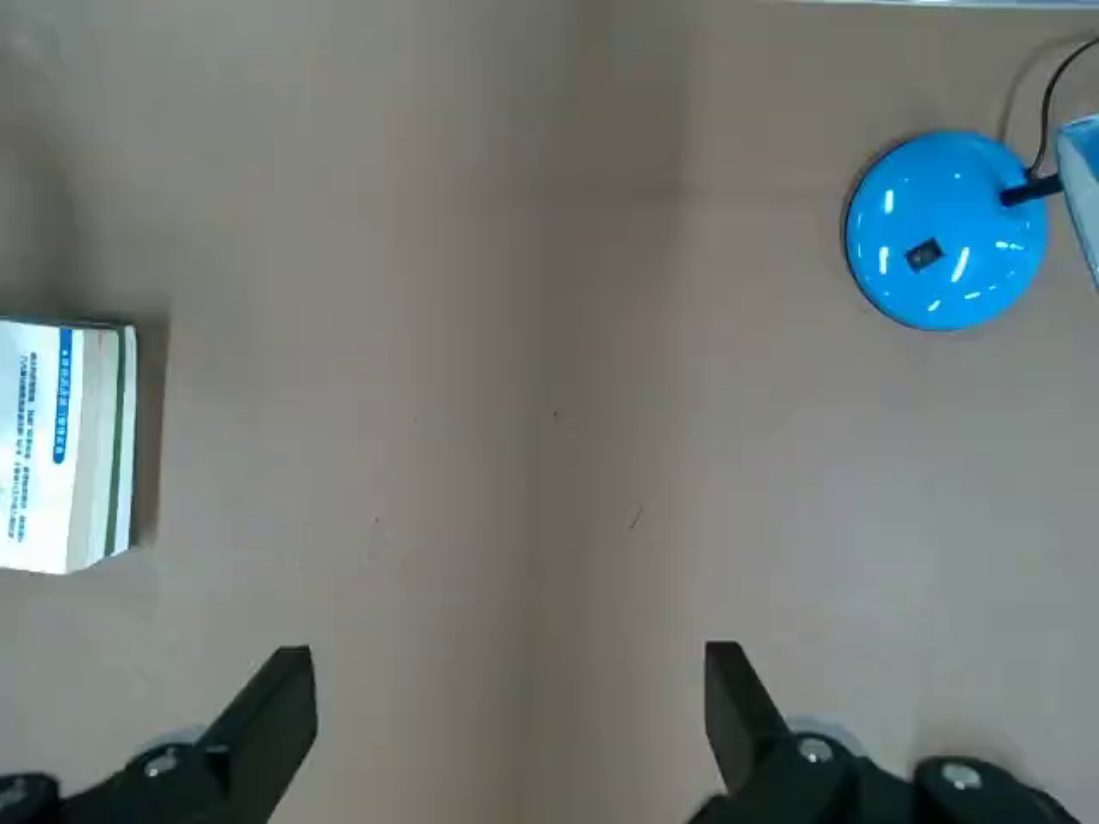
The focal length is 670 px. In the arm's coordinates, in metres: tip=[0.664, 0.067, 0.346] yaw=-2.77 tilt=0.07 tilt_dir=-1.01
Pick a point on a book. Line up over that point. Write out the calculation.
Book: at (66, 373)
Spot straight below the gripper: (548, 468)
Gap right in the picture ≈ -0.322 m
Gap up in the picture ≈ 0.073 m
Picture right, in the arm's axes = (cos(yaw), sin(yaw)) = (cos(-2.77), sin(-2.77)) = (-0.932, -0.363)
Picture up, in the arm's axes = (-sin(yaw), cos(yaw)) = (0.363, -0.932)
Move = gap right × picture right + gap up × picture up = -0.322 × (-0.932, -0.363) + 0.073 × (0.363, -0.932) = (0.327, 0.049) m
Goal = tip + move = (0.664, 0.067) + (0.327, 0.049) = (0.991, 0.116) m
Length of the move = √(0.327² + 0.049²) = 0.331 m
Lined up to begin with (within 0.02 m)? 0.331 ≥ 0.02, so no
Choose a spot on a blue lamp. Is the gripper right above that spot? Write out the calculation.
Blue lamp: at (945, 241)
Spot straight below the gripper: (548, 468)
Gap right in the picture ≈ 0.277 m
Gap up in the picture ≈ 0.158 m
Picture right, in the arm's axes = (cos(yaw), sin(yaw)) = (cos(-2.77), sin(-2.77)) = (-0.932, -0.363)
Picture up, in the arm's axes = (-sin(yaw), cos(yaw)) = (0.363, -0.932)
Move = gap right × picture right + gap up × picture up = 0.277 × (-0.932, -0.363) + 0.158 × (0.363, -0.932) = (-0.201, -0.248) m
Goal = tip + move = (0.664, 0.067) + (-0.201, -0.248) = (0.463, -0.181) m
Length of the move = √((-0.201)² + (-0.248)²) = 0.319 m
Lined up (within 0.02 m)? 0.319 ≥ 0.02, so no
